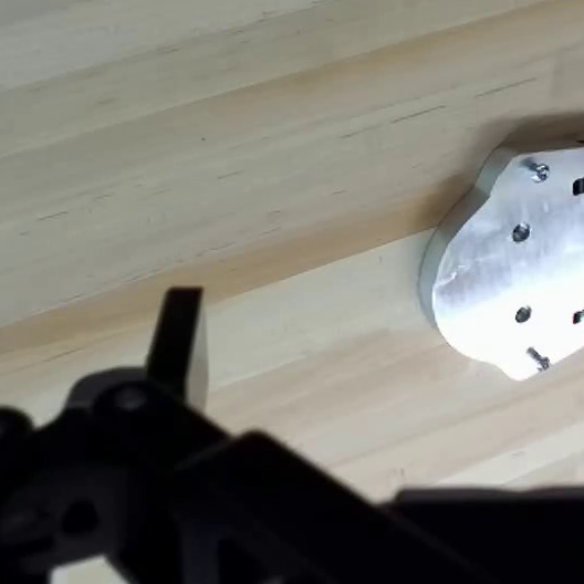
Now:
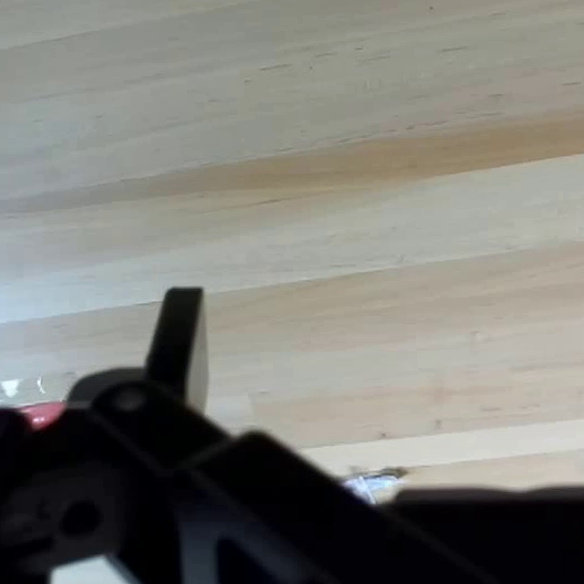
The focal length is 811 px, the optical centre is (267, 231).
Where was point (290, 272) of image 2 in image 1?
hidden
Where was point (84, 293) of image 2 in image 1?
out of view
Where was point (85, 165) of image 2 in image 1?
out of view
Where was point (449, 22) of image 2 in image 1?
[221, 150]
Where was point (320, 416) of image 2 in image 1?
hidden
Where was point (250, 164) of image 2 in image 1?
[36, 319]
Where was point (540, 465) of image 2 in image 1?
hidden
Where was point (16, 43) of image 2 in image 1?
out of view
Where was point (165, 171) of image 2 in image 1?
out of view
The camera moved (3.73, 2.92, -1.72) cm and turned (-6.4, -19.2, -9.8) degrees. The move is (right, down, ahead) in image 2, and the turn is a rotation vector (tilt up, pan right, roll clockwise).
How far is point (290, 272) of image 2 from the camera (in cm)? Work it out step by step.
In image 1: hidden, so can't triangulate
Depth ≈ 56.1 cm
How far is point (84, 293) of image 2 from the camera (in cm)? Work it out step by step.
In image 1: out of view, so can't triangulate
Depth ≈ 57.0 cm
